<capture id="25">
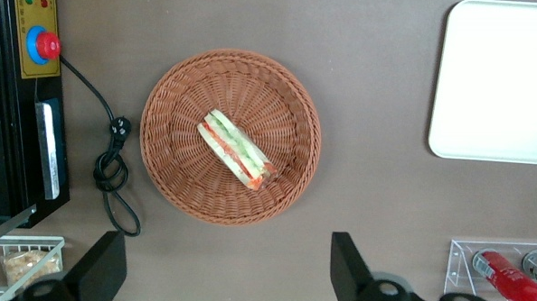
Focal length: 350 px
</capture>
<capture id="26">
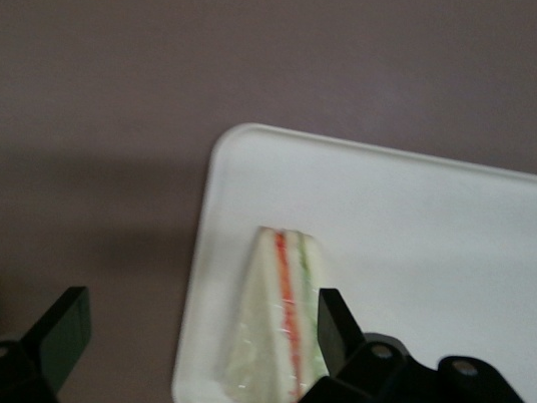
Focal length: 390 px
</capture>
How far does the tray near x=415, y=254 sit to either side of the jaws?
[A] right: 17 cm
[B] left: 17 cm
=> A
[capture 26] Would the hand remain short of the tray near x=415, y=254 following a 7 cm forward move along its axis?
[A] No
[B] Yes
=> B
